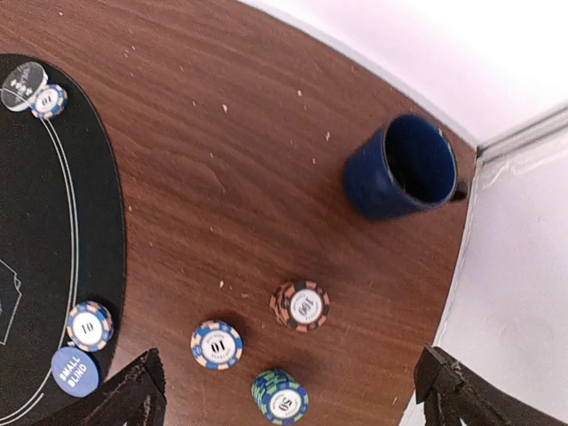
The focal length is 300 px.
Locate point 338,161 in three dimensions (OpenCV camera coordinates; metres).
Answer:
(0.053, -0.052, 0.312)

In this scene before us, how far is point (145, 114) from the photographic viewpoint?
0.265 metres

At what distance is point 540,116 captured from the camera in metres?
0.300

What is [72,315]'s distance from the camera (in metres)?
0.196

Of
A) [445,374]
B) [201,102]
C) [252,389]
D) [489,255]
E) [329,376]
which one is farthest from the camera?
[489,255]

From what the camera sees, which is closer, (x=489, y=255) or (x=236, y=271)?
(x=236, y=271)

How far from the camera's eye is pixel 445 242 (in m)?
0.334

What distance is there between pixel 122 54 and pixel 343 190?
28.8 cm

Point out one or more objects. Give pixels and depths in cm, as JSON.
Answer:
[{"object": "dark blue mug", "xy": [399, 169], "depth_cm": 31.3}]

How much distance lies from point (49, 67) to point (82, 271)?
0.765ft

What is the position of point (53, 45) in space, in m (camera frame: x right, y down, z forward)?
(-0.281, -0.198, 0.245)

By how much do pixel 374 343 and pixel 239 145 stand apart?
24.2 cm

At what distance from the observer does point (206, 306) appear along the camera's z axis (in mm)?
247

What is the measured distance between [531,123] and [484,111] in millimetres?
76

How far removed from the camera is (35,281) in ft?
0.659

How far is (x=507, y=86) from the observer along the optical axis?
29.1 centimetres

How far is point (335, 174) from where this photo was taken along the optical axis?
12.14 inches

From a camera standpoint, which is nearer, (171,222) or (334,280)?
(171,222)
